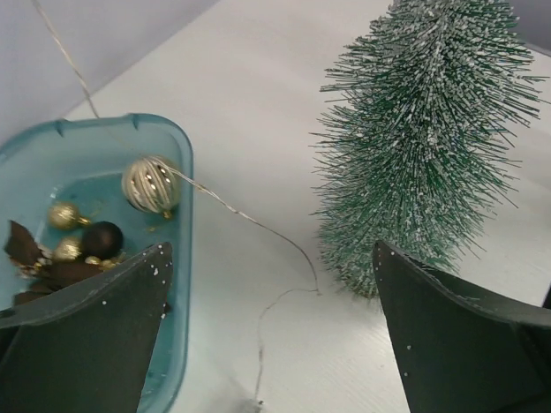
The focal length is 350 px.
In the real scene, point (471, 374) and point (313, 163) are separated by 43.4 cm, point to point.
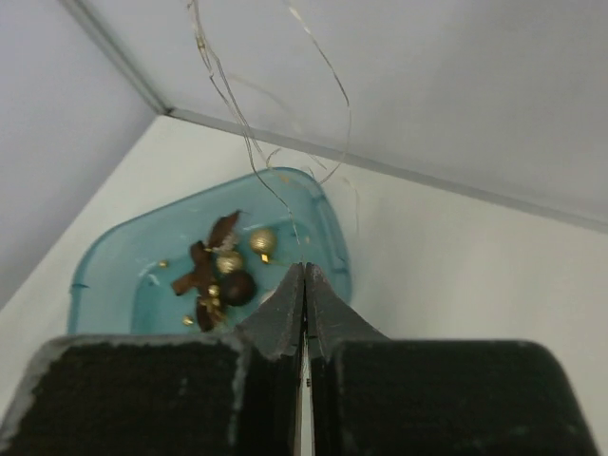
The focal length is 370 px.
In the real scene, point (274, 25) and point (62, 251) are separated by 54.0 cm, point to point.
